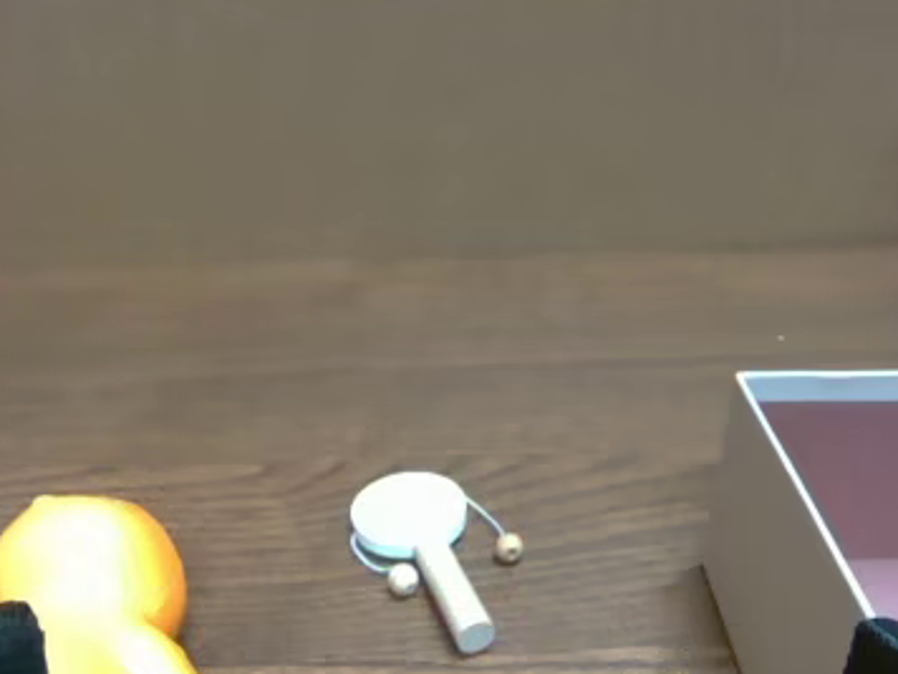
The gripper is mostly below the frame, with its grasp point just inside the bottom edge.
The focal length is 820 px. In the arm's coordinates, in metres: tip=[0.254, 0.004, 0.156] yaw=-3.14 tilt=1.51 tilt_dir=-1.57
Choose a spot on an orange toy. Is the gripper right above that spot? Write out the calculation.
Orange toy: at (84, 559)
Spot straight below the gripper: below the image
Error right in the image: about -0.119 m
Error up in the image: about 0.130 m
Image right, in the arm's axes = (cos(yaw), sin(yaw)) = (cos(-3.14), sin(-3.14)) = (-1.000, -0.002)
Image up, in the arm's axes = (-sin(yaw), cos(yaw)) = (0.002, -1.000)
Move = error right * image right + error up * image up = -0.119 * (-1.000, -0.002) + 0.130 * (0.002, -1.000) = (0.119, -0.130) m
New position = tip + move = (0.254, 0.004) + (0.119, -0.130) = (0.373, -0.126) m
Length of the move = sqrt(0.119^2 + (-0.130)^2) = 0.176 m
Lined up (within 0.02 m)? 0.176 >= 0.02, so no
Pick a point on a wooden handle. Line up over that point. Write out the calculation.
Wooden handle: at (455, 594)
Spot straight below the gripper: below the image
Error right in the image: about 0.000 m
Error up in the image: about 0.154 m
Image right, in the arm's axes = (cos(yaw), sin(yaw)) = (cos(-3.14), sin(-3.14)) = (-1.000, -0.002)
Image up, in the arm's axes = (-sin(yaw), cos(yaw)) = (0.002, -1.000)
Move = error right * image right + error up * image up = 0.000 * (-1.000, -0.002) + 0.154 * (0.002, -1.000) = (0.000, -0.154) m
New position = tip + move = (0.254, 0.004) + (0.000, -0.154) = (0.254, -0.150) m
Length of the move = sqrt(0.000^2 + (-0.154)^2) = 0.154 m
Lined up already (within 0.02 m)? 0.154 >= 0.02, so no
